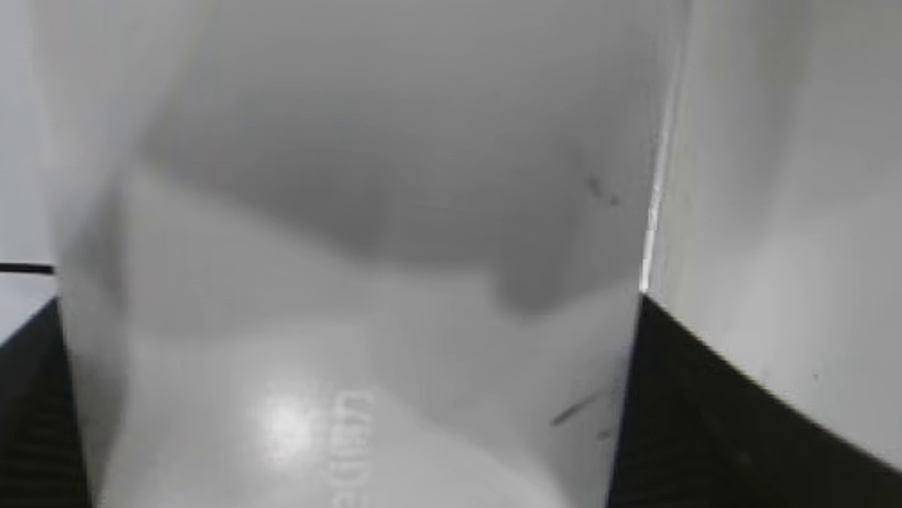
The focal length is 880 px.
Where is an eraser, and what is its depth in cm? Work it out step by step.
Pixel: (351, 191)
Edges: (53, 221), (643, 221)
Size in the image = 643 - 53 = 590 px
Actual size ~ 6.0 cm
Depth = focal length * actual size / size in the image = 880 * 6.0 / 590 = 8.9 cm
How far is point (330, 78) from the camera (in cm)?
8.2
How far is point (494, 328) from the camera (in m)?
0.092
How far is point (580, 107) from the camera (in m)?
0.083
